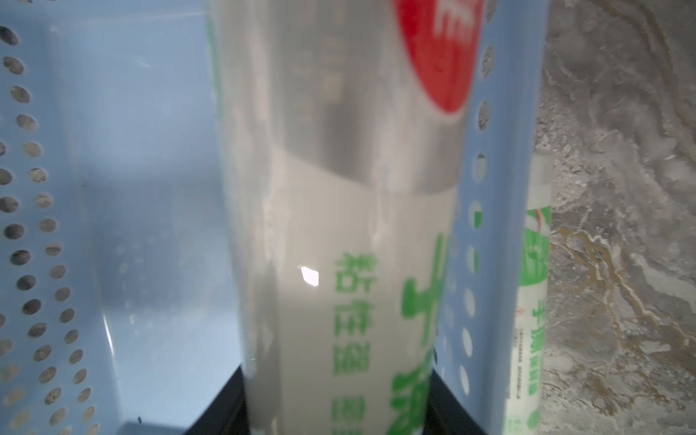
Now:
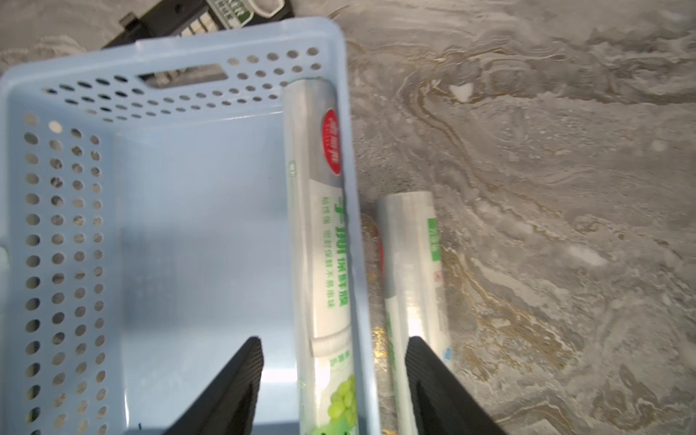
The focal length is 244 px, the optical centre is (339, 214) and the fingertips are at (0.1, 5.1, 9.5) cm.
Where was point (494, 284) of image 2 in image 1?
[660, 294]
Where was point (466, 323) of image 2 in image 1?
[599, 344]
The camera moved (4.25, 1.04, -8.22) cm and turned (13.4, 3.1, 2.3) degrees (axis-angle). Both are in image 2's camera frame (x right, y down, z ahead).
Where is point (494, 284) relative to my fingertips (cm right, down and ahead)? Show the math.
Same point in image 1: (660, 294)
Lens distortion: small
With the camera's turn undone = (660, 294) rotated by (-13.4, -3.1, -2.3) degrees = (660, 341)
Shift in x = 660 − 494 = 166 px
Pixels from centre = 660 − 339 = 321 px
Depth = (focal length × move right − pixels from centre × move ahead) ÷ shift = (244 × 4.25 − 321 × (-8.22)) ÷ 166 = (1037 − (-2638.62)) ÷ 166 = 3675.62 ÷ 166 = 22.1 cm
Right of the camera ≈ 14.1 cm
Down from the camera ≈ 6.0 cm
From the fingertips = (right, down, depth) − fingertips = (14.1, 6.0, 22.1) − (0.1, 5.1, 9.5) = (14.0, 0.9, 12.6) cm
Between the fingers? no
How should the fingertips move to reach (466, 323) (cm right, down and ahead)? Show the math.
Same point in image 1: (599, 344)
Lens distortion: small
With the camera's turn undone = (599, 344) rotated by (-13.4, -3.1, -2.3) degrees = (617, 406)
Shift in x = 617 − 466 = 151 px
Pixels from centre = 617 − 339 = 278 px
Depth = (focal length × move right − pixels from centre × move ahead) ÷ shift = (244 × 4.25 − 278 × (-8.22)) ÷ 151 = (1037 − (-2285.16)) ÷ 151 = 3322.16 ÷ 151 = 22.0 cm
Right of the camera ≈ 11.5 cm
Down from the camera ≈ 9.3 cm
From the fingertips = (right, down, depth) − fingertips = (11.5, 9.3, 22.0) − (0.1, 5.1, 9.5) = (11.4, 4.2, 12.5) cm
Between the fingers? no
